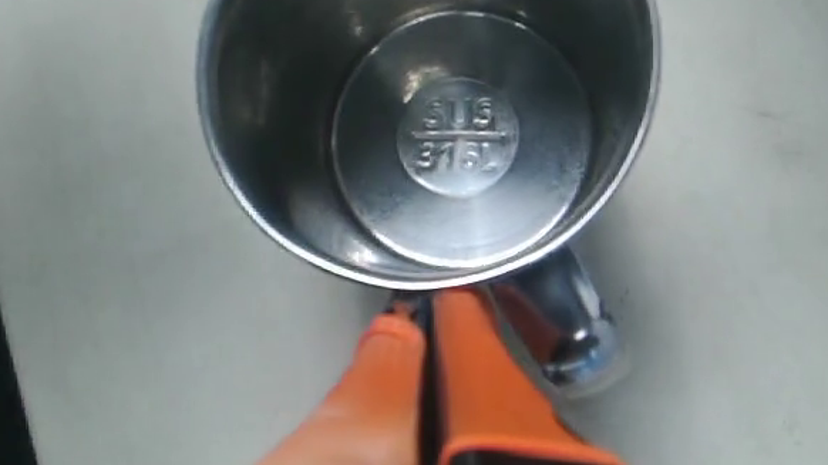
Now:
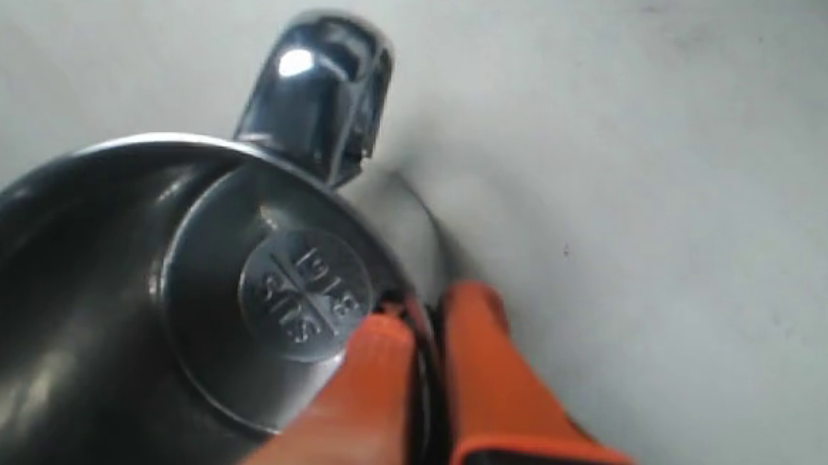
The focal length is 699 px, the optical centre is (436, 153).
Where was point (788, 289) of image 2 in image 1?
[817, 396]
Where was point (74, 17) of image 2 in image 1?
out of view
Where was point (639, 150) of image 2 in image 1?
[720, 228]
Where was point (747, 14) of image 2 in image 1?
out of view
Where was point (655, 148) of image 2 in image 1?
[734, 231]
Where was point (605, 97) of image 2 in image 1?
[703, 173]
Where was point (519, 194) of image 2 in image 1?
[601, 230]
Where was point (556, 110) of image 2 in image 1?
[658, 169]
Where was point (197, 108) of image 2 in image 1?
hidden
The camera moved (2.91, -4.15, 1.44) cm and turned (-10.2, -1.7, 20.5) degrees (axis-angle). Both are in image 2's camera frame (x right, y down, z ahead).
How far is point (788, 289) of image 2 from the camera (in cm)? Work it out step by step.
Same point in image 1: (817, 396)
Lens distortion: small
With the camera's turn undone = (817, 396) rotated by (10.2, 1.7, -20.5) degrees = (872, 121)
Shift in y = 121 - 289 = -168 px
Pixels from centre = 121 - 153 = -32 px
Depth = (focal length * move down - pixels from centre * move ahead) / shift = (699 * (-4.15) - (-32) * 1.44) / (-168) = (-2900.85 - (-46.08)) / (-168) = -2854.77 / (-168) = 17.0 cm
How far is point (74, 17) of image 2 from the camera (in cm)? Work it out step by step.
Same point in image 1: out of view, so can't triangulate
Estimated depth: about 19.7 cm
